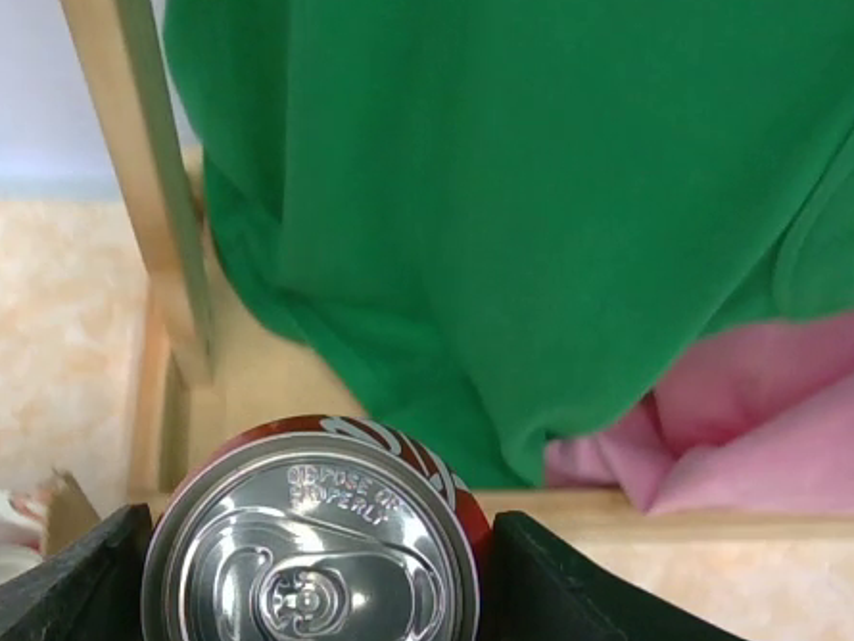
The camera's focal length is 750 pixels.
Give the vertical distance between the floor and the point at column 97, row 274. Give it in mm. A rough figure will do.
Approx. 0 millimetres.
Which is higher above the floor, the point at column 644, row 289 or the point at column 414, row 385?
The point at column 644, row 289.
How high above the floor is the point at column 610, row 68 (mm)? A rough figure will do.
Approx. 289 millimetres.
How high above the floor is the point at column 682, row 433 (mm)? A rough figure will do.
Approx. 70 millimetres.
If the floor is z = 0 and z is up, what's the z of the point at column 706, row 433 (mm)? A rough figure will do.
Approx. 84 millimetres.
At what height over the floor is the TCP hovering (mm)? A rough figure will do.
Approx. 265 millimetres.
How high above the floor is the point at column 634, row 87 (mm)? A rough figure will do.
Approx. 289 millimetres.
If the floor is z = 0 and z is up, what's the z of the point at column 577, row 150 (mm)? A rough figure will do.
Approx. 265 millimetres.
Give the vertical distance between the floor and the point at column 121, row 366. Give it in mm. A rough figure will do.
Approx. 0 millimetres.
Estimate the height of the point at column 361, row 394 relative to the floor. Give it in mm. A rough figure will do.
Approx. 23 millimetres.
